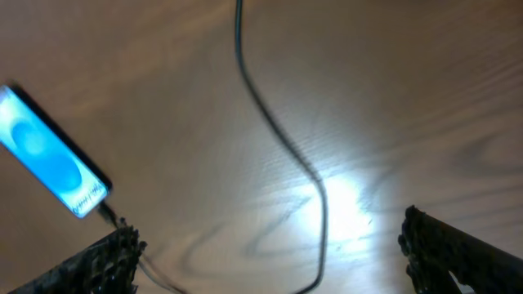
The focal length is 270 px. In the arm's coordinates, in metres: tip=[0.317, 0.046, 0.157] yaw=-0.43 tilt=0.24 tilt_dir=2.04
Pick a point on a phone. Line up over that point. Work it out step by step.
Phone: pixel (33, 137)
Going straight down, the gripper lands at: (293, 134)
Offset right in the picture ≈ -0.300 m
Offset up in the picture ≈ -0.017 m
Picture right, in the arm's axes = (cos(yaw), sin(yaw)) = (cos(-0.43), sin(-0.43)) = (0.909, -0.417)
Picture up, in the arm's axes = (-sin(yaw), cos(yaw)) = (0.417, 0.909)
Move = offset right × picture right + offset up × picture up = -0.300 × (0.909, -0.417) + (-0.017) × (0.417, 0.909) = (-0.280, 0.110) m
Goal = tip + move = (0.317, 0.046) + (-0.280, 0.110) = (0.037, 0.156) m
Length of the move = √((-0.280)² + 0.110²) = 0.301 m
Lined up to begin with (within 0.02 m)? 0.301 ≥ 0.02, so no
